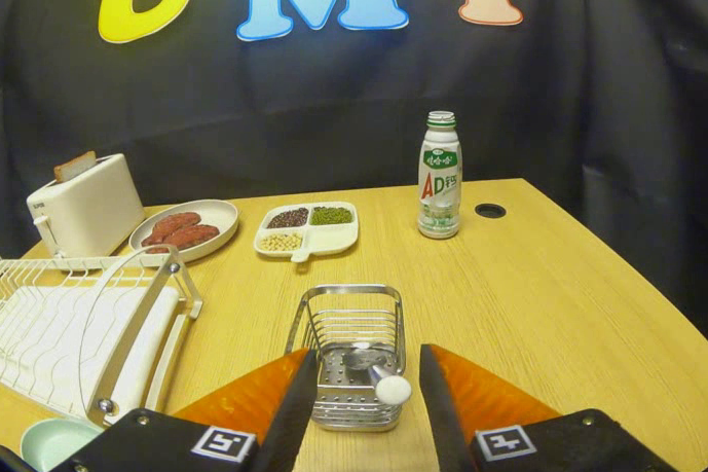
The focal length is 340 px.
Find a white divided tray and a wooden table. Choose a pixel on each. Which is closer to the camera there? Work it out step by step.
White divided tray: pixel (308, 229), depth ~ 51.7 cm
Wooden table: pixel (581, 320), depth ~ 29.9 cm
Comparison: 29.9 < 51.7
Closer: wooden table
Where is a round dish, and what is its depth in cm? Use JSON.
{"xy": [186, 229], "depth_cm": 51.4}
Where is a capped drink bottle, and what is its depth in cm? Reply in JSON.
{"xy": [440, 174], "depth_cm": 44.9}
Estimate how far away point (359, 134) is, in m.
0.673
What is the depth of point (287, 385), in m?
0.109
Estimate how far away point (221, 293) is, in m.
0.396
